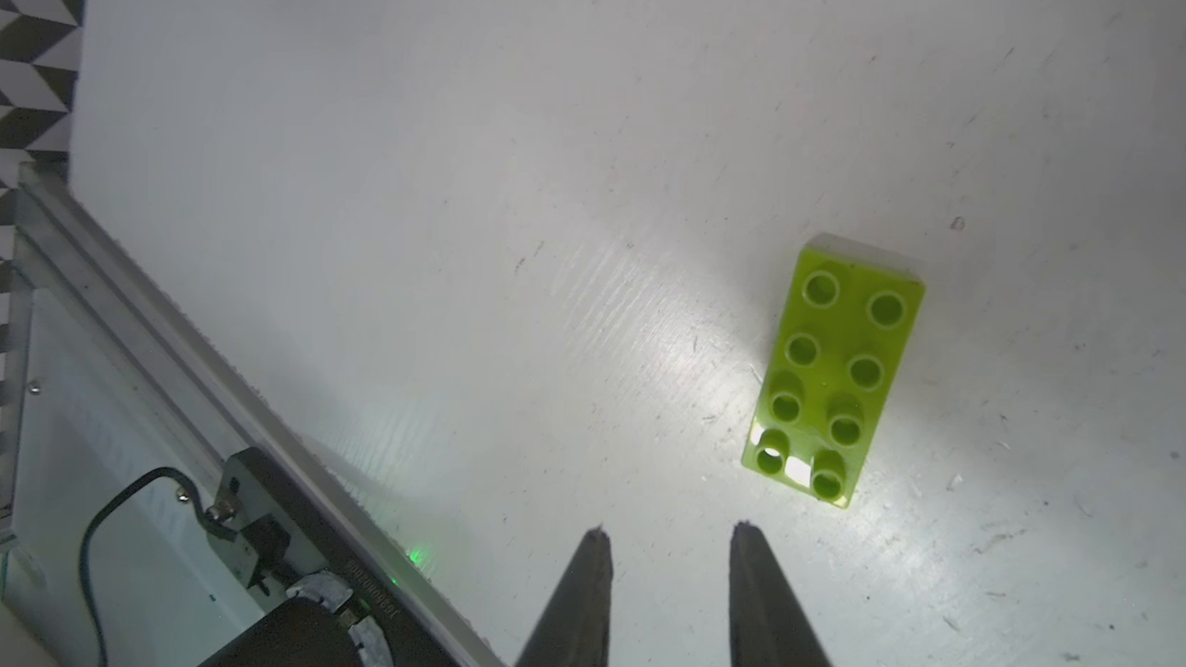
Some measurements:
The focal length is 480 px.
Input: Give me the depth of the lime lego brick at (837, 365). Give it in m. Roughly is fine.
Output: Depth: 0.13m.
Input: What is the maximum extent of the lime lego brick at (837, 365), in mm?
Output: Best guess, 66mm.
